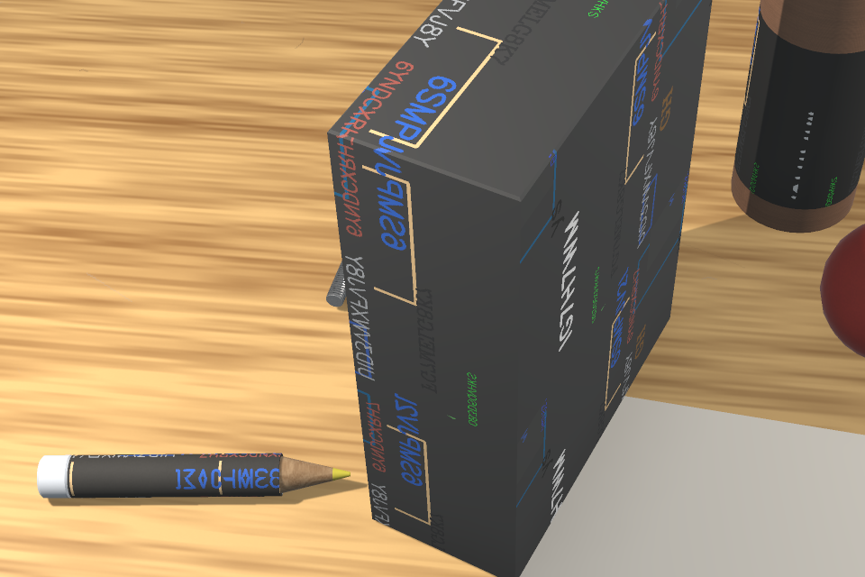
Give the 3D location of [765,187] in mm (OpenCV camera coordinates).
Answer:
(147, -44, 647)

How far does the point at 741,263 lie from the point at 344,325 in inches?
6.97

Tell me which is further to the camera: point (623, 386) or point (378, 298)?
point (623, 386)

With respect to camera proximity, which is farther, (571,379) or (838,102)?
(838,102)

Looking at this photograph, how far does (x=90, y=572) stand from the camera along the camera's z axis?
553 mm

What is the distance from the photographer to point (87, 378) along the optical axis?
0.616m

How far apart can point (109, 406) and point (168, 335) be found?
0.139ft

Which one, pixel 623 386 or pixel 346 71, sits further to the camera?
pixel 346 71

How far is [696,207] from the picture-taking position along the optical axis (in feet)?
2.202

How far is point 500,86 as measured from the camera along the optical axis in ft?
1.392

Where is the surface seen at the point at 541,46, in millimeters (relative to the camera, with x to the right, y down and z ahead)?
(32, -72, 436)

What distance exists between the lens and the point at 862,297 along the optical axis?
574mm

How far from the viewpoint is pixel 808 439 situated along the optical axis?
0.582 meters

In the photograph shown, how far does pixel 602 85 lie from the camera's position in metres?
0.424

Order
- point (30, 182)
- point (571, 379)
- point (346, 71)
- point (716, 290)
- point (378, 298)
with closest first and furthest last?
point (378, 298) < point (571, 379) < point (716, 290) < point (30, 182) < point (346, 71)

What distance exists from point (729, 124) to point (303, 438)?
26.7 cm

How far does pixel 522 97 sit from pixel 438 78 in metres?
0.026

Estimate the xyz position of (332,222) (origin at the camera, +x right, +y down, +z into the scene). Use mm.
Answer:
(-46, -30, 673)

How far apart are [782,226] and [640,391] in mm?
115

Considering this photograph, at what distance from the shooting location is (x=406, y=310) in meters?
0.455

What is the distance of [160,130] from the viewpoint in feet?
2.360

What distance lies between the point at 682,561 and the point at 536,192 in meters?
0.203

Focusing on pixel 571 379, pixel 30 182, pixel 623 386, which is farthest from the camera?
pixel 30 182
